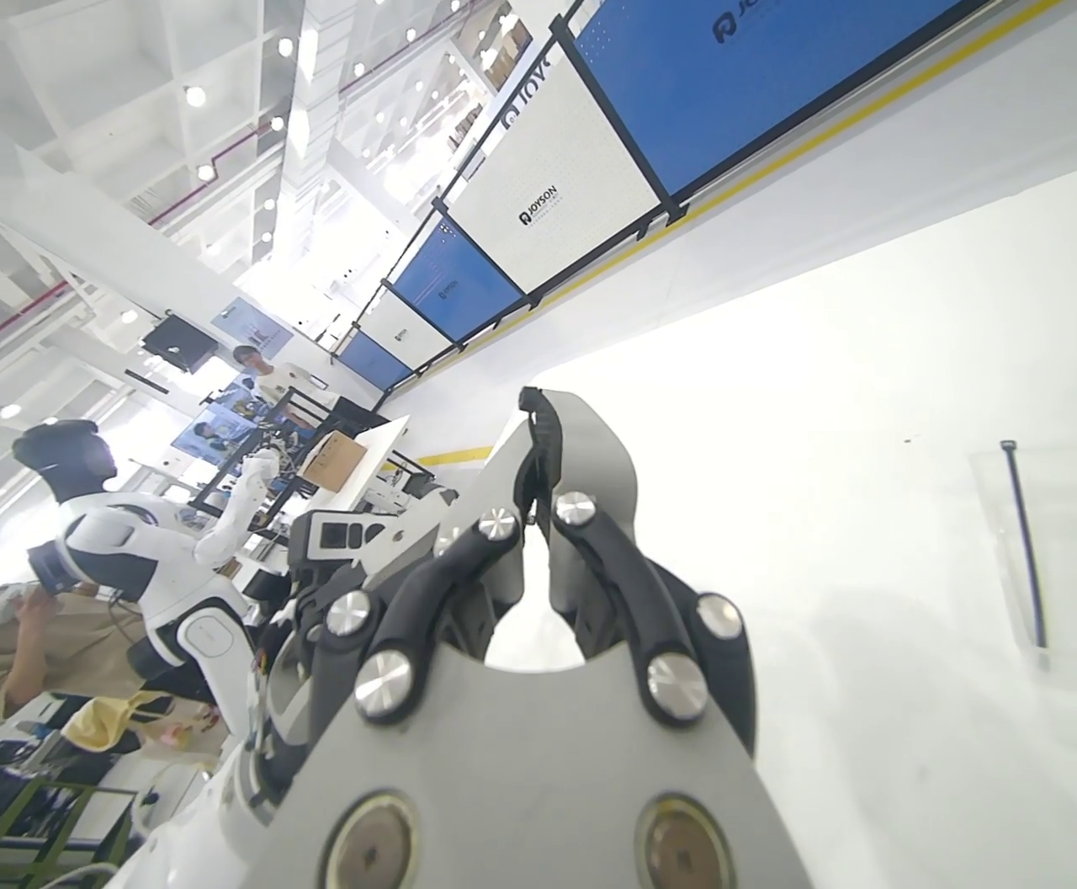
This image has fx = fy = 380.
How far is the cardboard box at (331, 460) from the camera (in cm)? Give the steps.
Actual size ≈ 24.4 cm
Endpoints: (315, 484), (348, 437)
Size in pixels = √((348 − 315)² + (484 − 437)²) = 57 px
Depth = focal length × actual size / size in pixels = 380 × 24.4 / 57 = 162.7 cm
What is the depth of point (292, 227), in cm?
467.3
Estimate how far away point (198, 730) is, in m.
2.097
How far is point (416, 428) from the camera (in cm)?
363.8
